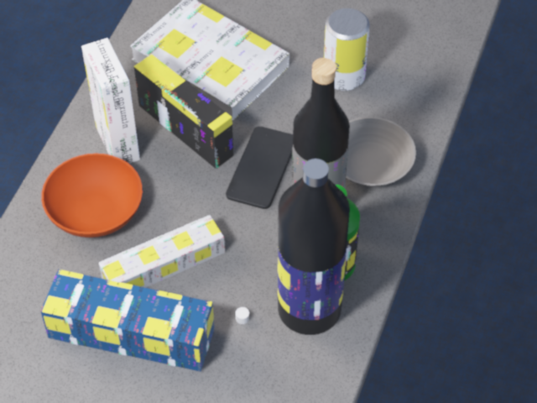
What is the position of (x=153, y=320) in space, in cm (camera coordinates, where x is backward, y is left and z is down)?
(-162.6, 14.9, 15.5)

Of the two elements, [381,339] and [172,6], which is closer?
[172,6]

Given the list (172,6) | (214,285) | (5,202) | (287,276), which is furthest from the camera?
(5,202)

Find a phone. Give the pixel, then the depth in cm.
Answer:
[261,168], 185.4 cm

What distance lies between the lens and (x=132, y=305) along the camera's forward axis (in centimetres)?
164.0

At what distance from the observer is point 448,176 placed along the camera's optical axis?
2736mm

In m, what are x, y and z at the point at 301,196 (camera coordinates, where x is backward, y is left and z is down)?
(-1.490, -0.040, -0.007)

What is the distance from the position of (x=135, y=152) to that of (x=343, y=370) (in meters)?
0.464

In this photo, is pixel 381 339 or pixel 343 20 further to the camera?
pixel 381 339

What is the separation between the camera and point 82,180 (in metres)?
1.837

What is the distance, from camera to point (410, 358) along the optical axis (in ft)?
8.098

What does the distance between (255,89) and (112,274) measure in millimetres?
405

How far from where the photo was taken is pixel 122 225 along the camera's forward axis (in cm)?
176.0

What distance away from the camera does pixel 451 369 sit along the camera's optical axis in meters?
2.452

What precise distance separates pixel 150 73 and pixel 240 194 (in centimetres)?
22.6

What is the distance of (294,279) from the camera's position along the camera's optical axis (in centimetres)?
159.2

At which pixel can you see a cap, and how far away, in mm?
[242,316], 1695 mm

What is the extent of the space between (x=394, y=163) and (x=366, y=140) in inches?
2.30

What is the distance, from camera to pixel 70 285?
1.658m
